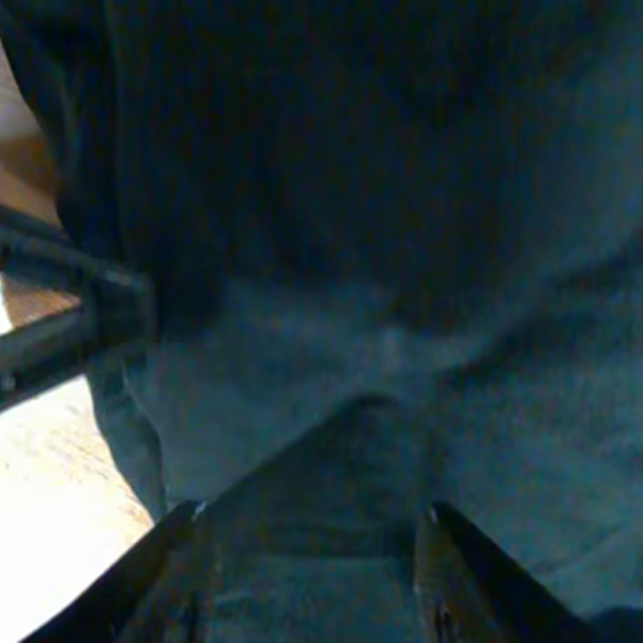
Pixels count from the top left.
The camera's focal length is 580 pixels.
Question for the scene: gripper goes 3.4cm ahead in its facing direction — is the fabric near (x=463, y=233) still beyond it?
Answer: yep
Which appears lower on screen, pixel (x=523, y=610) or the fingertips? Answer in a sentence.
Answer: In the picture, pixel (x=523, y=610) appears lower than the fingertips.
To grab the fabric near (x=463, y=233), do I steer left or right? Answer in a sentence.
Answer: Horizontally, the fabric near (x=463, y=233) is offset from the gripper to the right.
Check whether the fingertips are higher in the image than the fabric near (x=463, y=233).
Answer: Nope.
